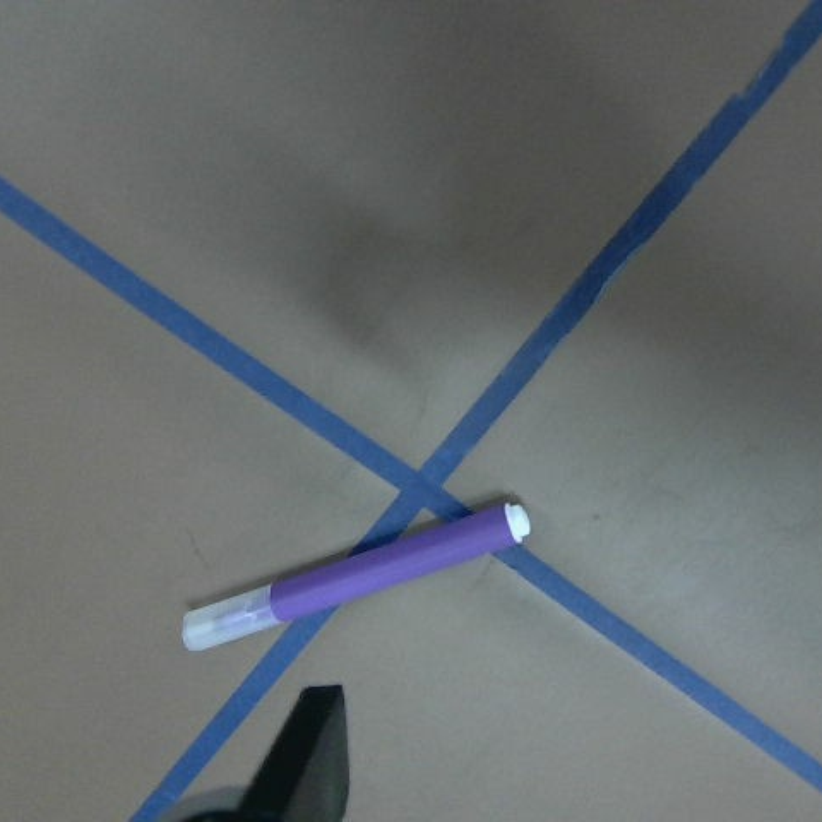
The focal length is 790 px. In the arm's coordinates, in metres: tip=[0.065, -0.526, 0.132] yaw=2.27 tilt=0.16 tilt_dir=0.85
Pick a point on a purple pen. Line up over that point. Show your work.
Purple pen: at (495, 530)
Spot straight below the gripper: (547, 478)
Offset right in the picture ≈ -0.019 m
Offset up in the picture ≈ -0.015 m
Picture right, in the arm's axes = (cos(yaw), sin(yaw)) = (cos(2.27), sin(2.27)) = (-0.644, 0.765)
Picture up, in the arm's axes = (-sin(yaw), cos(yaw)) = (-0.765, -0.644)
Move = offset right * picture right + offset up * picture up = -0.019 * (-0.644, 0.765) + (-0.015) * (-0.765, -0.644) = (0.024, -0.005) m
Target = tip + move = (0.065, -0.526) + (0.024, -0.005) = (0.089, -0.531) m
Distance to move = sqrt(0.024^2 + (-0.005)^2) = 0.025 m
Lined up to begin with (within 0.02 m)? 0.025 >= 0.02, so no
